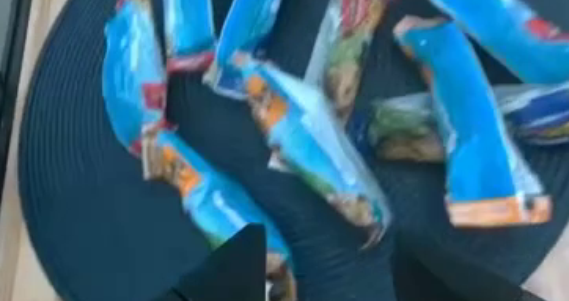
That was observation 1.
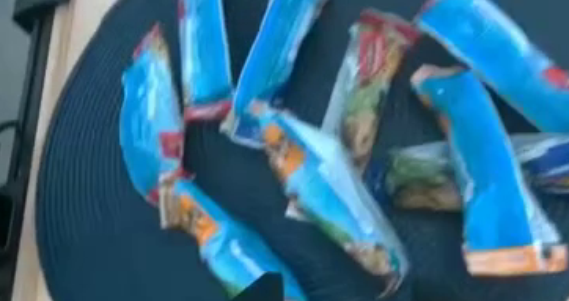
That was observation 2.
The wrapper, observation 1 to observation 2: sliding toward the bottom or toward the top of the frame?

toward the bottom

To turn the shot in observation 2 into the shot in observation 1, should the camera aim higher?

no

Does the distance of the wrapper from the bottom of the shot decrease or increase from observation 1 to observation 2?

decrease

